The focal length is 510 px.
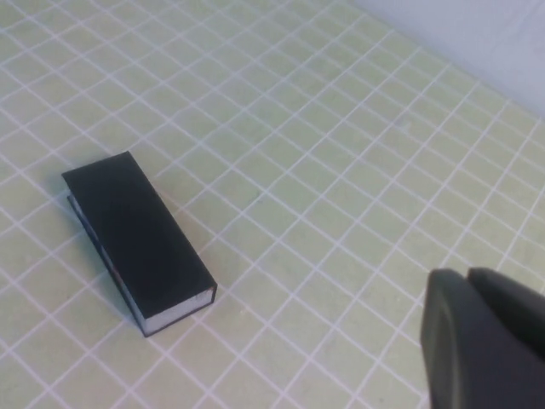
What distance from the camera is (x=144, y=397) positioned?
43.7 cm

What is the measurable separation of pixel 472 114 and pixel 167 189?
44.1cm

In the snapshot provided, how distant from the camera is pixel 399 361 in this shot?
19.56 inches

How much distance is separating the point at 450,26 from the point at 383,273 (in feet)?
1.33

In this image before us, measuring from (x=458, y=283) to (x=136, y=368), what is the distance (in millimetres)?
394

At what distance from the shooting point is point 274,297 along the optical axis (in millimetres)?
514

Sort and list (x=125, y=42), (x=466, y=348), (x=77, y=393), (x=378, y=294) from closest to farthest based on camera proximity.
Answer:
(x=466, y=348) → (x=77, y=393) → (x=378, y=294) → (x=125, y=42)

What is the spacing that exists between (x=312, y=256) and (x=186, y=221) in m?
0.14

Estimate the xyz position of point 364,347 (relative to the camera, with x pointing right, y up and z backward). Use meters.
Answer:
(0.090, -0.127, -0.499)

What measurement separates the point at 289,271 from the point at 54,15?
0.48 meters

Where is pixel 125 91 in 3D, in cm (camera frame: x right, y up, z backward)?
(-18.0, 15.3, -64.2)

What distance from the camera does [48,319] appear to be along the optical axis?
0.46 meters

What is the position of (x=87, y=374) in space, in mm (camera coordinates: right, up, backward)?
(-155, -135, -441)

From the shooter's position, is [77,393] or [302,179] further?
[302,179]

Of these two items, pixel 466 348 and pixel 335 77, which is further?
pixel 335 77

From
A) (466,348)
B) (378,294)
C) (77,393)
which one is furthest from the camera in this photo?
(378,294)

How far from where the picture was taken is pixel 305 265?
1.779ft

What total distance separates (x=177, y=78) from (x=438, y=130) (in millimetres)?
353

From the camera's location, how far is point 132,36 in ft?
2.30

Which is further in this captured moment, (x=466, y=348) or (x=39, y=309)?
(x=39, y=309)

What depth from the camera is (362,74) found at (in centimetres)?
73.8

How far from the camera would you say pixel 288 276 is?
1.740 feet

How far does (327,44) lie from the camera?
761mm
